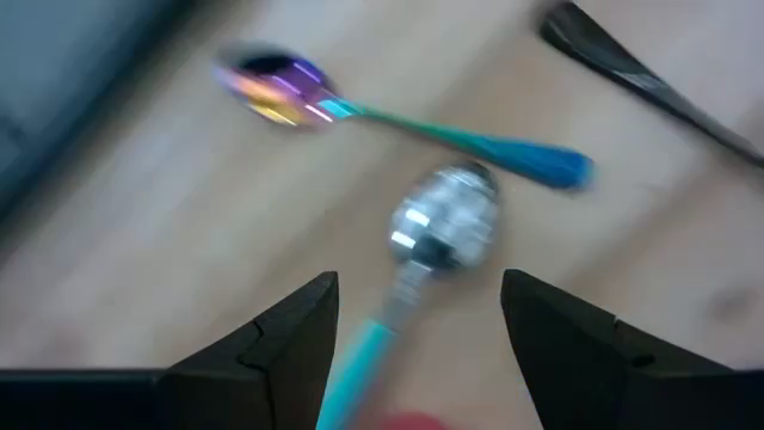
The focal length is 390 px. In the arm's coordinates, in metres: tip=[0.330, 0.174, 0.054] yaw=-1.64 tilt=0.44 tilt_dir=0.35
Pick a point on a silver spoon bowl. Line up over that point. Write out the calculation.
Silver spoon bowl: pixel (448, 221)
Spot straight below the gripper: (436, 269)
Error right in the picture ≈ 0.006 m
Error up in the picture ≈ 0.021 m
Picture right, in the arm's axes = (cos(yaw), sin(yaw)) = (cos(-1.64), sin(-1.64)) = (-0.069, -0.998)
Picture up, in the arm's axes = (-sin(yaw), cos(yaw)) = (0.998, -0.069)
Move = error right × picture right + error up × picture up = 0.006 × (-0.069, -0.998) + 0.021 × (0.998, -0.069) = (0.021, -0.007) m
Goal = tip + move = (0.330, 0.174) + (0.021, -0.007) = (0.351, 0.167) m
Distance to move = √(0.021² + (-0.007)²) = 0.022 m
Lined up already (within 0.02 m)? 0.022 ≥ 0.02, so no
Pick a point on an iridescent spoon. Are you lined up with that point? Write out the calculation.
Iridescent spoon: pixel (281, 92)
Spot straight below the gripper: (436, 269)
Error right in the picture ≈ -0.072 m
Error up in the picture ≈ 0.083 m
Picture right, in the arm's axes = (cos(yaw), sin(yaw)) = (cos(-1.64), sin(-1.64)) = (-0.069, -0.998)
Picture up, in the arm's axes = (-sin(yaw), cos(yaw)) = (0.998, -0.069)
Move = error right × picture right + error up × picture up = -0.072 × (-0.069, -0.998) + 0.083 × (0.998, -0.069) = (0.088, 0.066) m
Goal = tip + move = (0.330, 0.174) + (0.088, 0.066) = (0.418, 0.240) m
Distance to move = √(0.088² + 0.066²) = 0.110 m
Lined up (within 0.02 m)? 0.110 ≥ 0.02, so no
